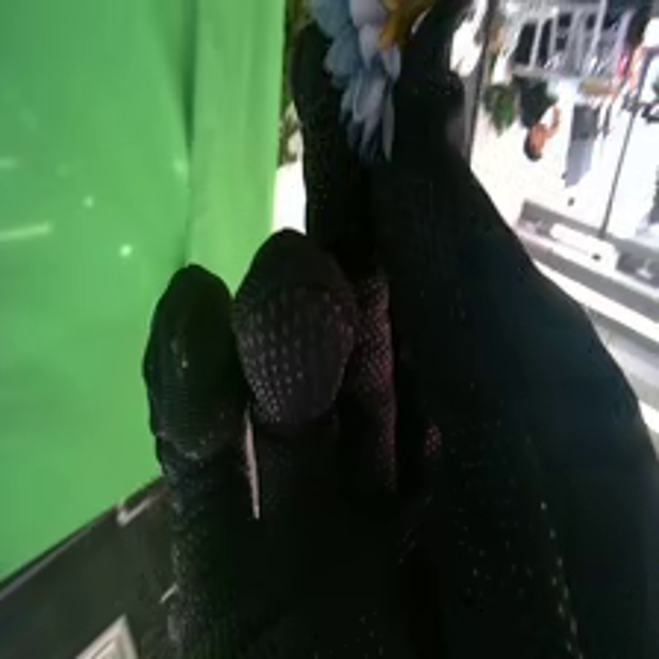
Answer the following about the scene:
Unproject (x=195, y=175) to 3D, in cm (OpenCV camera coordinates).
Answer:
(-44.7, -28.0, 108.1)

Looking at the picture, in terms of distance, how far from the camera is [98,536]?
2153 millimetres

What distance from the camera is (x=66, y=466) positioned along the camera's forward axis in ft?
3.425

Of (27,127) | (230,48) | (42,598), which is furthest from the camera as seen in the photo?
(42,598)

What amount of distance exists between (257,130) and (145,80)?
36.7 cm

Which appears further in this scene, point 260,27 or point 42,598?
point 42,598

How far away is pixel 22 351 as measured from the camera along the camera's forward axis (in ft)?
2.943

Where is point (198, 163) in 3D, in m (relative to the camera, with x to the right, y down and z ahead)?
(-0.437, -0.301, 1.080)

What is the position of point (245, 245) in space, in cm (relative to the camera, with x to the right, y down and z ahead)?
(-32.6, -17.2, 124.7)

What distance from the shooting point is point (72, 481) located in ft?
3.501

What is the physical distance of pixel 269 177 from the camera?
1260 millimetres

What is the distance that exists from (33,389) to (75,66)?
522mm

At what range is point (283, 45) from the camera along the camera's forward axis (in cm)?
120.0

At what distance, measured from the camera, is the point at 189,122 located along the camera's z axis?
3.425 ft

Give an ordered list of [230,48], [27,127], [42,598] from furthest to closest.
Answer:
[42,598] > [230,48] > [27,127]

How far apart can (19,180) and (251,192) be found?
63.0cm

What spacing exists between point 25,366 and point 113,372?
213mm

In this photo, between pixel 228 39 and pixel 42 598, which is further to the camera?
pixel 42 598

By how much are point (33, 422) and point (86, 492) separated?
224 millimetres

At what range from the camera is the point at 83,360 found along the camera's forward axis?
1004 millimetres

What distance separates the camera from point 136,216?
1.002 m

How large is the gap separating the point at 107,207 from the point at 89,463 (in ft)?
1.632
